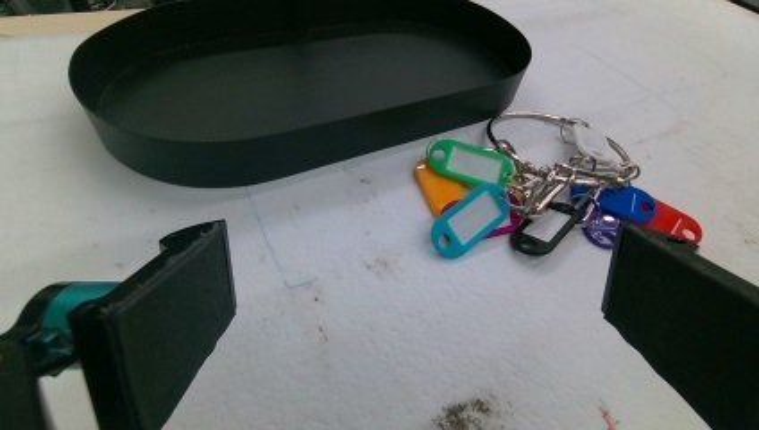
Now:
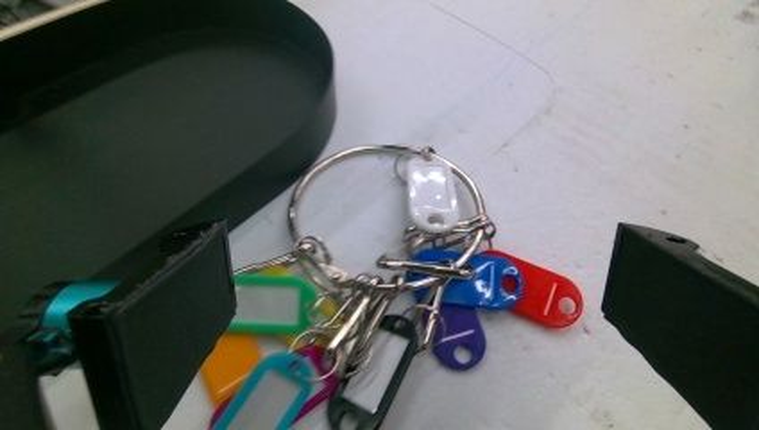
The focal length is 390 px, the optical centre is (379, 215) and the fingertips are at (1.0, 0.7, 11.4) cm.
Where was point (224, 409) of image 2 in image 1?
[447, 210]
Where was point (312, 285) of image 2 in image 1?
[511, 162]
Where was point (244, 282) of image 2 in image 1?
[466, 148]
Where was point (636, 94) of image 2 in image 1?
[749, 140]
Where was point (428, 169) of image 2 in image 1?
[589, 130]
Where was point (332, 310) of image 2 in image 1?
[519, 183]
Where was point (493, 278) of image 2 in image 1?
[634, 202]
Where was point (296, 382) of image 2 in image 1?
[498, 206]
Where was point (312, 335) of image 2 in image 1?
[511, 188]
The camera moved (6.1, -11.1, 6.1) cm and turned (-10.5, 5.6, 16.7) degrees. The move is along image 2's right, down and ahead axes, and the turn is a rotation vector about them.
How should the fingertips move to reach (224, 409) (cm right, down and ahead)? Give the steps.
Same point in image 1: (447, 210)
Lens distortion: small
Without the rotation = (447, 210) rotated by (10.5, -5.6, -16.7) degrees = (395, 125)
Parallax in y = 125 - 409 = -284 px
Pixels from centre = 125 - 215 = -90 px
Depth = (focal length * move down - pixels from centre * move ahead) / parallax = (390 * (-11.1) - (-90) * 6.1) / (-284) = (-4329 - (-549)) / (-284) = -3780 / (-284) = 13.3 cm
Right of the camera = (x - centre x) * depth / focal length = (224 - 379) * 13.3 / 390 = -5.3 cm
Down from the camera = (y - centre y) * depth / focal length = (409 - 215) * 13.3 / 390 = 6.6 cm
From the fingertips = (right, down, depth) - fingertips = (-5.3, 6.6, 13.3) - (1.0, 0.7, 11.4) = (-6.3, 5.9, 1.9) cm
Between the fingers? no
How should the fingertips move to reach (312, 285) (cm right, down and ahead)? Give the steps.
Same point in image 1: (511, 162)
Lens distortion: small
Without the rotation = (511, 162) rotated by (10.5, -5.6, -16.7) degrees = (444, 58)
Parallax in y = 58 - 285 = -227 px
Pixels from centre = 58 - 215 = -157 px
Depth = (focal length * move down - pixels from centre * move ahead) / parallax = (390 * (-11.1) - (-157) * 6.1) / (-227) = (-4329 - (-957.7)) / (-227) = -3371.3 / (-227) = 14.9 cm
Right of the camera = (x - centre x) * depth / focal length = (312 - 379) * 14.9 / 390 = -2.6 cm
Down from the camera = (y - centre y) * depth / focal length = (285 - 215) * 14.9 / 390 = 2.7 cm
From the fingertips = (right, down, depth) - fingertips = (-2.6, 2.7, 14.9) - (1.0, 0.7, 11.4) = (-3.6, 2.0, 3.5) cm
Between the fingers? no
